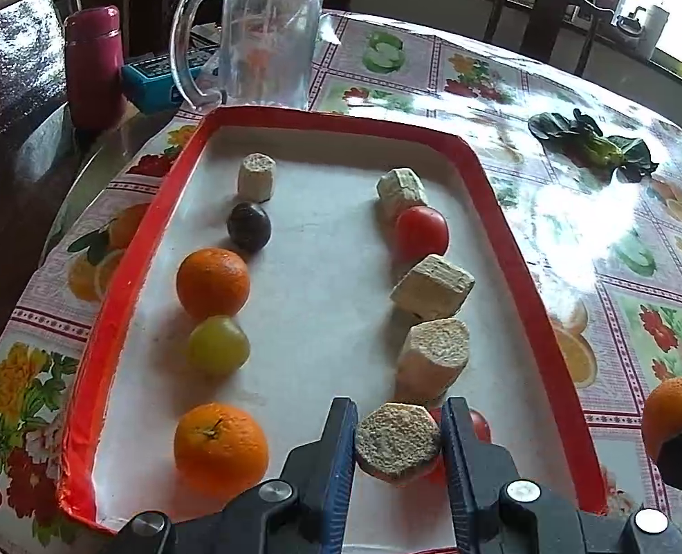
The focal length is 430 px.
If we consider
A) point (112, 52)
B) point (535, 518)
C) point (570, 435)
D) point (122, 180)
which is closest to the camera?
point (535, 518)

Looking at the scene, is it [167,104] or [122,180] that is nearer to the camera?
[122,180]

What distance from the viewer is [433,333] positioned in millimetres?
176

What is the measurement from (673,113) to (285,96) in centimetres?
181.3

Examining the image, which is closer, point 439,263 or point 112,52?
point 439,263

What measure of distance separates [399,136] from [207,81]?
0.198 meters

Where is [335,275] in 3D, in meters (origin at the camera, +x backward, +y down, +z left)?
(-0.236, -0.001, 0.003)

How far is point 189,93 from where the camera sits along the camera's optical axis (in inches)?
11.44

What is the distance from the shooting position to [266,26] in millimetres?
280

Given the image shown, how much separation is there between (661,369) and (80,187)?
1.423 ft

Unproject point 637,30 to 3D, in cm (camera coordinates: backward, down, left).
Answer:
(-119.4, -103.1, -114.1)

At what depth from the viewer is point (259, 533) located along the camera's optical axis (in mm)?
67

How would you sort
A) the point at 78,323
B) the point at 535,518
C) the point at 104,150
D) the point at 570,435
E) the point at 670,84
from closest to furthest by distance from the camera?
the point at 535,518
the point at 570,435
the point at 78,323
the point at 104,150
the point at 670,84

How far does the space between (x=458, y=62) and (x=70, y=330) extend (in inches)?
19.77

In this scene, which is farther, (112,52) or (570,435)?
(112,52)

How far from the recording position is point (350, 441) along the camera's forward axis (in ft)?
0.352

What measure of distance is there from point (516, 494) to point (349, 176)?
0.267 m

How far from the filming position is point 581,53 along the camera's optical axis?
122.3cm

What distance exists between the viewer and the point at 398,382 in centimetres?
19.1

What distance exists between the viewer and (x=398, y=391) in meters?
0.188

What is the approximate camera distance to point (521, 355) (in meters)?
0.204

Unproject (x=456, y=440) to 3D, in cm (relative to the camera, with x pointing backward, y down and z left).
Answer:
(-9.5, 4.0, -2.7)

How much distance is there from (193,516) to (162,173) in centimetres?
23.9
